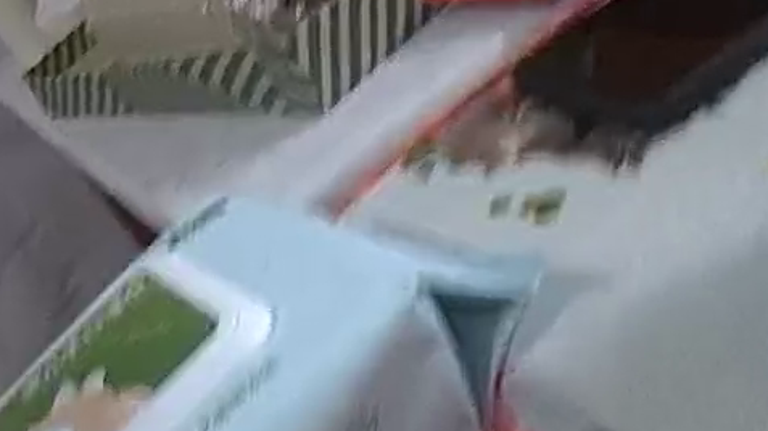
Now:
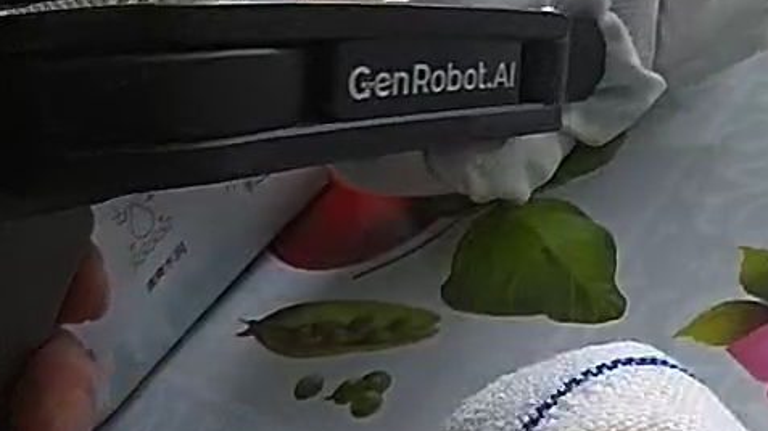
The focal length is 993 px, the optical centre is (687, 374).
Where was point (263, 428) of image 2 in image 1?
out of view
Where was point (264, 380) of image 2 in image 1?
out of view
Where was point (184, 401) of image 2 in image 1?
out of view
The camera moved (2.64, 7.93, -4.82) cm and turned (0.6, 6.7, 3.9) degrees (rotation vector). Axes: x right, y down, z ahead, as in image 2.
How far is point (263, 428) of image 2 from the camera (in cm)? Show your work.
Same point in image 1: out of view, so can't triangulate
Depth by eye ≈ 19.5 cm
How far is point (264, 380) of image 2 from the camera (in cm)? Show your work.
Same point in image 1: out of view, so can't triangulate
Depth by eye ≈ 20.5 cm
